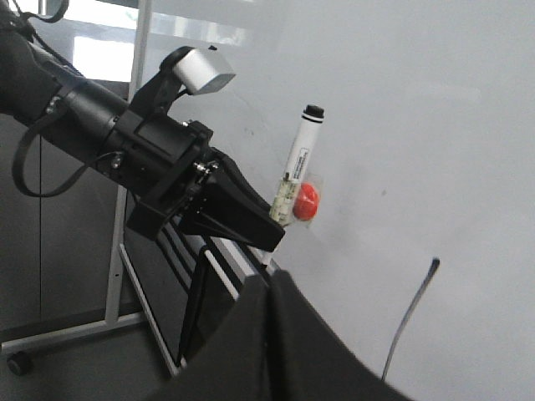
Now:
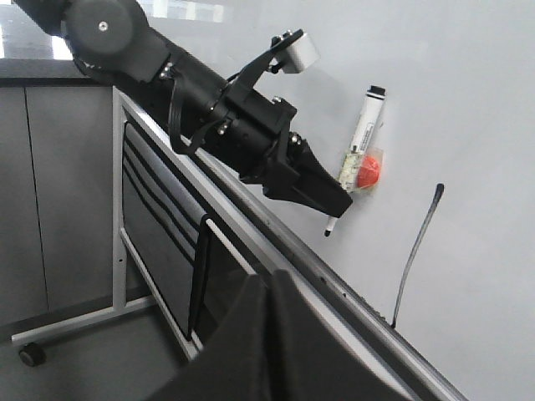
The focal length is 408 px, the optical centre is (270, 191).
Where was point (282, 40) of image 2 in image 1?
moved
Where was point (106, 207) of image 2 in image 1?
[107, 222]
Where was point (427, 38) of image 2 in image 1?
[430, 118]
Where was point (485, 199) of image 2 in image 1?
[476, 280]
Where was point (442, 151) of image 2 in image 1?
[438, 227]
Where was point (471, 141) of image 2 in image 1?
[467, 223]
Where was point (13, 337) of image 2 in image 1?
[3, 344]
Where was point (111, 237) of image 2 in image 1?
[110, 252]
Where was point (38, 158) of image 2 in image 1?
[44, 171]
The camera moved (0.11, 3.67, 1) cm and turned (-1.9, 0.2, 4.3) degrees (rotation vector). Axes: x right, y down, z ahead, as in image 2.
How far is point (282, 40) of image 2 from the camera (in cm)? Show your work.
Same point in image 1: it moved, so can't triangulate
Depth ≈ 30.4 cm
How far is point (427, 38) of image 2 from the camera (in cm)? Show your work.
Same point in image 1: (430, 118)
Lens distortion: small
Without the rotation = (430, 118) rotated by (1.9, -0.2, -4.3) degrees = (423, 92)
Disparity in y = 92 − 38 = 54 px
Pixels from centre = 92 − 191 = -99 px
Depth = (focal length × move down − pixels from centre × move ahead) ÷ disparity = (408 × 3.67 − (-99) × 1) ÷ 54 = (1497.36 − (-99)) ÷ 54 = 1596.36 ÷ 54 = 29.6 cm
